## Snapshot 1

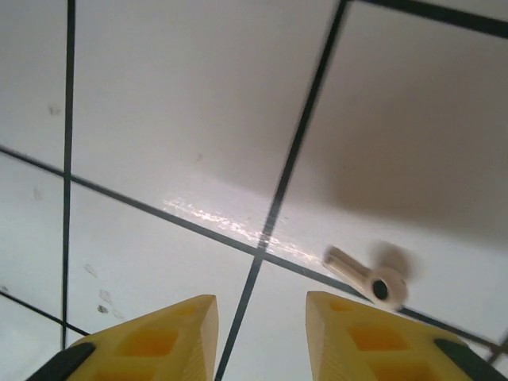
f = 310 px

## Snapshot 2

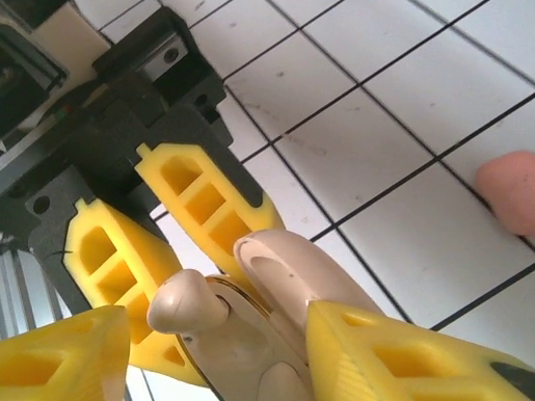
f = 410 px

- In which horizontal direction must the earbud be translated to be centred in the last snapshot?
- Right
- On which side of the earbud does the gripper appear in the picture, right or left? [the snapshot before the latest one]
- Left
